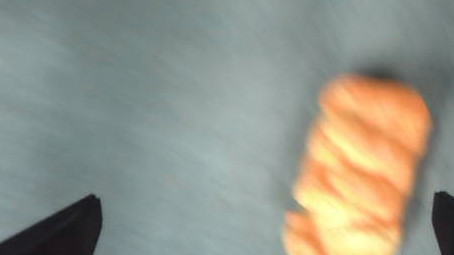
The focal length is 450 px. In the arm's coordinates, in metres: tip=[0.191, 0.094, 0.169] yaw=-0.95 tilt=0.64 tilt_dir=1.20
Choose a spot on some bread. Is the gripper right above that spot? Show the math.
Bread: pixel (359, 179)
Spot straight below the gripper: (351, 190)
Offset right in the image ≈ 0.004 m
Offset up in the image ≈ 0.006 m
Image right, in the arm's axes = (cos(yaw), sin(yaw)) = (cos(-0.95), sin(-0.95)) = (0.582, -0.813)
Image up, in the arm's axes = (-sin(yaw), cos(yaw)) = (0.813, 0.582)
Move = offset right · image right + offset up · image up = 0.004 · (0.582, -0.813) + 0.006 · (0.813, 0.582) = (0.007, 0.000) m
New position = tip + move = (0.191, 0.094) + (0.007, 0.000) = (0.198, 0.094) m
Length of the move = √(0.007² + 0.000²) = 0.007 m
Lined up (within 0.02 m)? 0.007 < 0.02, so yes
